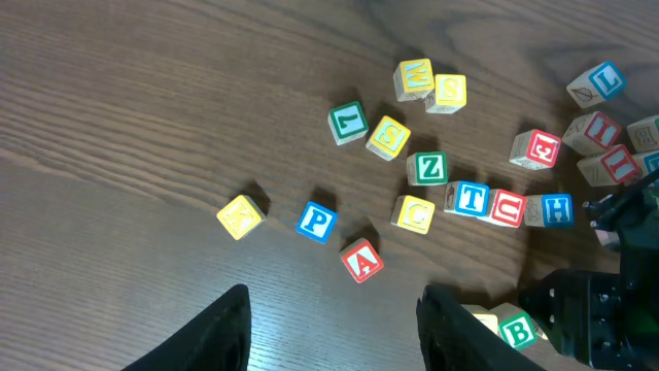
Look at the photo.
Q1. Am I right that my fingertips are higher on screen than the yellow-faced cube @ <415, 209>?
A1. No

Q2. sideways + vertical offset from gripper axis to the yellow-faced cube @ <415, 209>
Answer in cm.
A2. 7.8 centimetres right, 8.5 centimetres down

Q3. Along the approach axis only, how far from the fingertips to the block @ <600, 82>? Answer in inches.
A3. 10.6 inches

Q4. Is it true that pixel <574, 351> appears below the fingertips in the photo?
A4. Yes

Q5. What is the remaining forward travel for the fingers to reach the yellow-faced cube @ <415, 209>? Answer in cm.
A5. 19.9 centimetres

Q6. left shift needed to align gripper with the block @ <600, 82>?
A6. No

